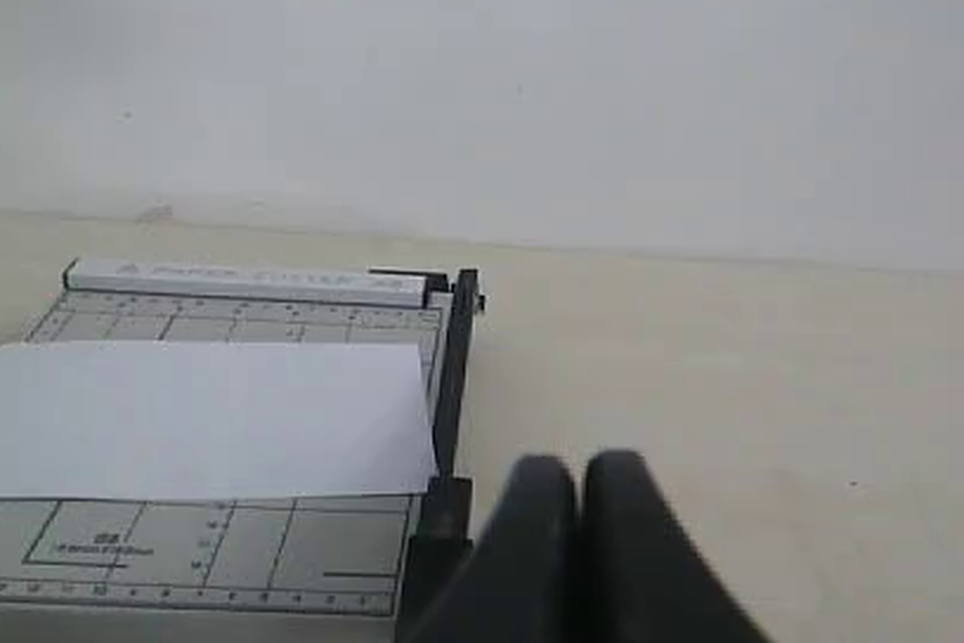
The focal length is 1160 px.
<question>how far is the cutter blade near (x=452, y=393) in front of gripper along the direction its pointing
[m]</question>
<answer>0.325 m.</answer>
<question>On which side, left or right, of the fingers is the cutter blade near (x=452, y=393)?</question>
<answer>Left, judging by the image.</answer>
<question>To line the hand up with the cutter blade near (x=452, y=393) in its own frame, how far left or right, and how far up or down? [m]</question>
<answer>The gripper should go 0.051 m left and 0.162 m down.</answer>
